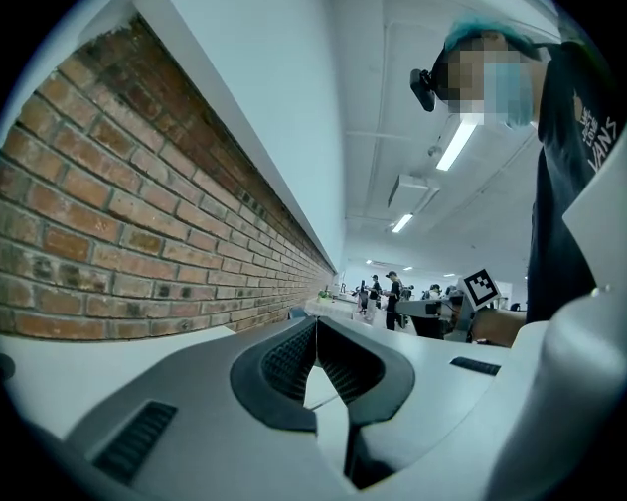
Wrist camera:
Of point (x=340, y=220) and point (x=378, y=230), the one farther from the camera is point (x=378, y=230).
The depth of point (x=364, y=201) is 3.5 meters.
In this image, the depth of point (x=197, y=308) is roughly 0.4 meters.
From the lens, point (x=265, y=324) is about 1.0 meters away.
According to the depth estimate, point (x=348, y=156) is 2.3 meters from the camera.
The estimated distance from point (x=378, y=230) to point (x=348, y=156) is 3.2 meters.
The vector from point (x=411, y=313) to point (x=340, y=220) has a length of 2.9 meters.
